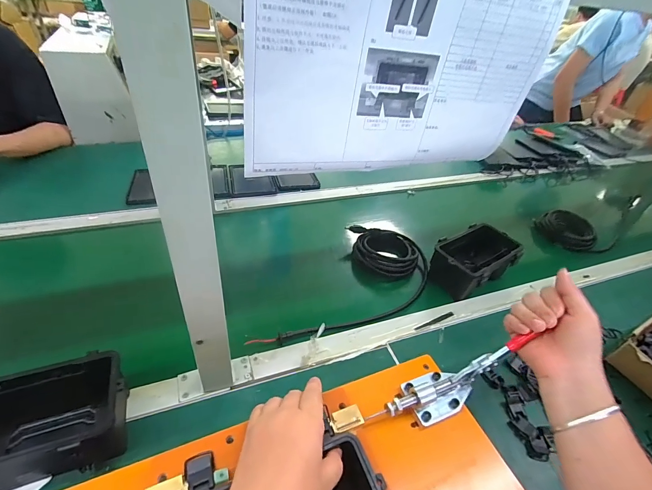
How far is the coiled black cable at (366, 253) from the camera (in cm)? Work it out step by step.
Endpoints: (245, 345), (427, 261)
Real size ≈ 38.4 cm
Size in pixels = √((427 - 245)² + (345 - 261)²) = 200 px
Focal length ≈ 330 px
Distance from the camera = focal length · real size / size in pixels = 330 · 38.4 / 200 = 63.4 cm
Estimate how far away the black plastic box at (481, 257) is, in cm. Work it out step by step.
Endpoints: (431, 281), (508, 235)
Real size ≈ 18.1 cm
Size in pixels = √((508 - 431)² + (281 - 235)²) = 90 px
Distance from the camera = focal length · real size / size in pixels = 330 · 18.1 / 90 = 66.4 cm
